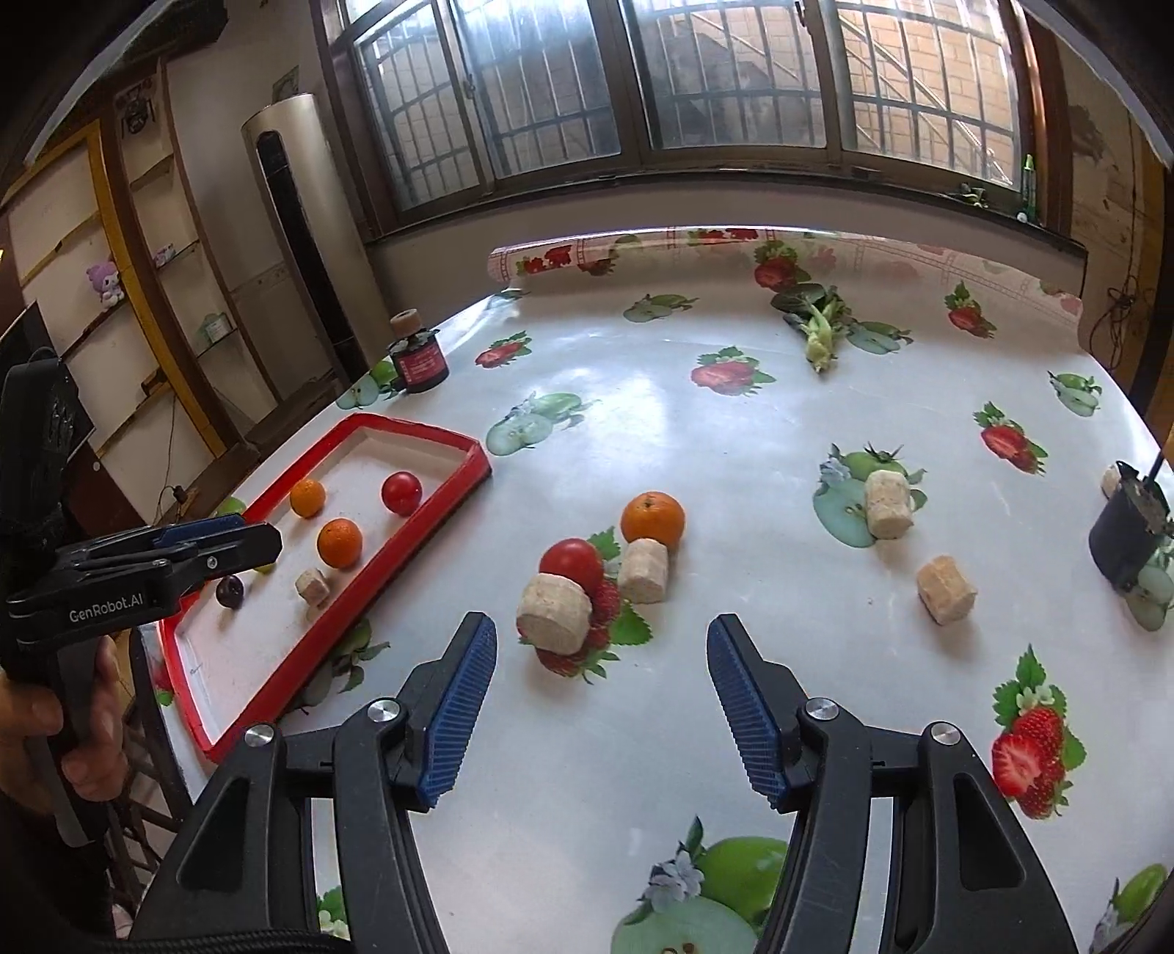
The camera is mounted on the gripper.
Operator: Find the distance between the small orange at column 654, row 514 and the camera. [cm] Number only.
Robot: 24.3
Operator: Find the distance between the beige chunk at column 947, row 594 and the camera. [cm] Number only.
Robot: 17.3
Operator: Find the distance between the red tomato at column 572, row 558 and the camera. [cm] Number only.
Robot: 23.4
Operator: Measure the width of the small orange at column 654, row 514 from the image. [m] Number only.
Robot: 0.035
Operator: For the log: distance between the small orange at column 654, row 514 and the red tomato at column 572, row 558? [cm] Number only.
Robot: 5.0
